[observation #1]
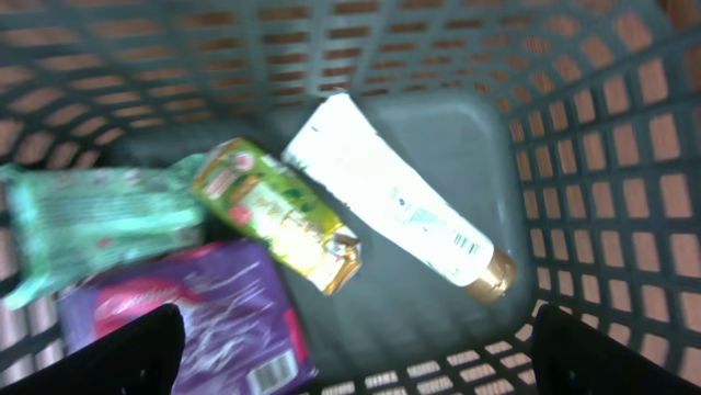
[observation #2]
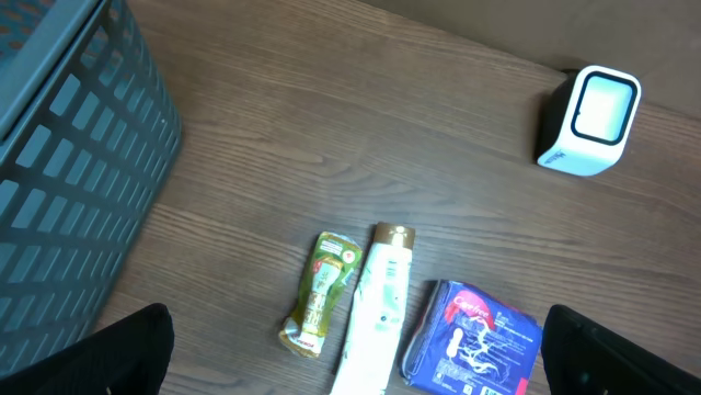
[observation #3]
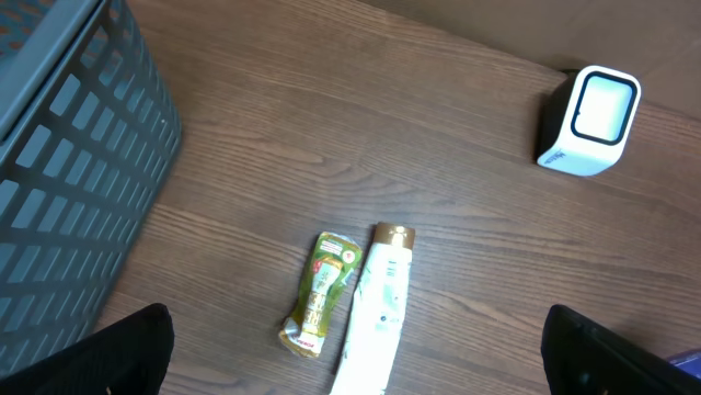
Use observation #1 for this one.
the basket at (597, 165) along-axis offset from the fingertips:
164 mm
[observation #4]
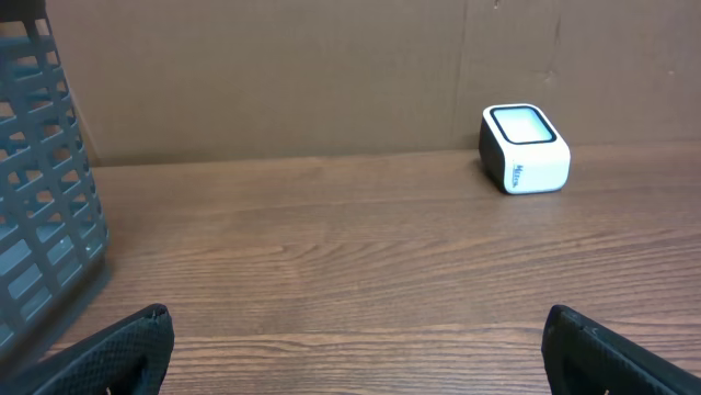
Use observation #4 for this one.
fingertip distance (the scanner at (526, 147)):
444 mm
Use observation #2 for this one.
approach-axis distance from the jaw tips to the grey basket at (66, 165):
155 mm
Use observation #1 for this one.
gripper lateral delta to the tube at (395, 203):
36 mm right
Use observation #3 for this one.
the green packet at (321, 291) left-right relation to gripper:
Left
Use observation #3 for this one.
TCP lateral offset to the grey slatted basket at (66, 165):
195 mm left
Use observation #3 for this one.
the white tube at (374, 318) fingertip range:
328 mm
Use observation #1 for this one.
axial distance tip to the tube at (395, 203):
191 mm
